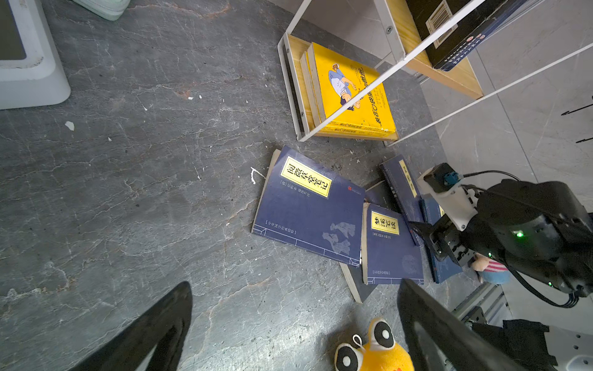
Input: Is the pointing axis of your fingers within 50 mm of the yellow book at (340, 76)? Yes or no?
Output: no
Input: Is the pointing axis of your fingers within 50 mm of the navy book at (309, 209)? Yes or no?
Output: no
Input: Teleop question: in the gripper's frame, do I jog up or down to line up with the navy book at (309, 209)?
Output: down
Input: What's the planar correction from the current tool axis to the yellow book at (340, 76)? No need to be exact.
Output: right by 0.09 m; up by 0.07 m
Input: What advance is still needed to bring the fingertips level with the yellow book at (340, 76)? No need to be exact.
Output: ~0.39 m
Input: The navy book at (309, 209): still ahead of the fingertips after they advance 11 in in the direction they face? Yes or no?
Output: no
